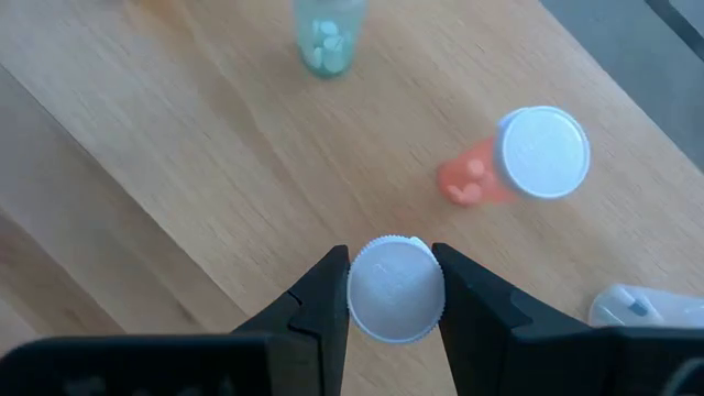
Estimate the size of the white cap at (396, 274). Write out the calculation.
Real size ≈ 2.5 cm
Edge pixels: (396, 235), (396, 342)
Size in the image = 342 - 235 = 107 px
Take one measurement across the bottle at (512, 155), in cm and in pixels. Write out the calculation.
Real size ≈ 2.3 cm
Edge pixels: (510, 113), (516, 198)
Size in the image = √((516 - 510)² + (198 - 113)²) = 85 px
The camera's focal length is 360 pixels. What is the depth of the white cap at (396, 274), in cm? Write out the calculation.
Distance from the camera = focal length × real size / size in the image = 360 × 2.5 / 107 = 8.4 cm
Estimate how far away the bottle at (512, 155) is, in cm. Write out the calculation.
Distance from the camera = focal length × real size / size in the image = 360 × 2.3 / 85 = 9.7 cm
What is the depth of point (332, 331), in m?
0.071
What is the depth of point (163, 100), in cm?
14.6
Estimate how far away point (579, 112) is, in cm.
16.5
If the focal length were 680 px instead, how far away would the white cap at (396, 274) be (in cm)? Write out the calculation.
Distance from the camera = focal length × real size / size in the image = 680 × 2.5 / 107 = 15.9 cm
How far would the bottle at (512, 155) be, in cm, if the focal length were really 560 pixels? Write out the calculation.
Distance from the camera = focal length × real size / size in the image = 560 × 2.3 / 85 = 15.2 cm
